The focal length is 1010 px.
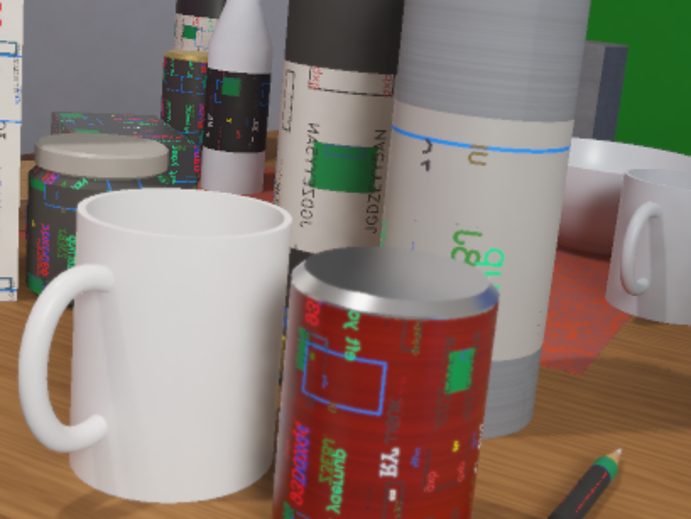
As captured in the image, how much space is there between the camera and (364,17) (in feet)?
1.96

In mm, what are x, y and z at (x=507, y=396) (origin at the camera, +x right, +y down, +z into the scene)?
(79, 66, 490)

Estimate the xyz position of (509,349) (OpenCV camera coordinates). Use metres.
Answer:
(0.079, 0.043, 0.482)

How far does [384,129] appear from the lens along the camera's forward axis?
621mm

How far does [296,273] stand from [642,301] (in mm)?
411

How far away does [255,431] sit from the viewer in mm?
425

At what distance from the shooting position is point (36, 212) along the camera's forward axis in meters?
0.61

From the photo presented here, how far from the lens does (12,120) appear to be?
0.59 m

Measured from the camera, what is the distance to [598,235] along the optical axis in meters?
0.83

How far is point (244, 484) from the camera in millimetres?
427

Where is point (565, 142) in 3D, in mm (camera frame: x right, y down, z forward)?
(104, -55, 470)

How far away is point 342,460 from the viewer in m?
0.34

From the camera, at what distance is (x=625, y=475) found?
1.523ft
